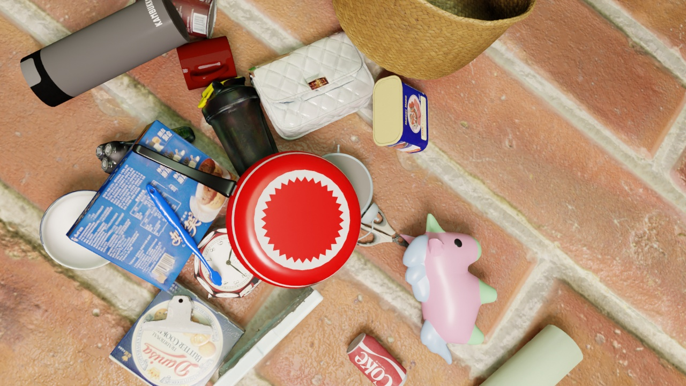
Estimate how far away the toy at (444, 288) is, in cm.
80.7
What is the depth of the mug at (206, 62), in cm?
80.3
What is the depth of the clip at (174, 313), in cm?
72.8
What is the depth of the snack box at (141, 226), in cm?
73.8
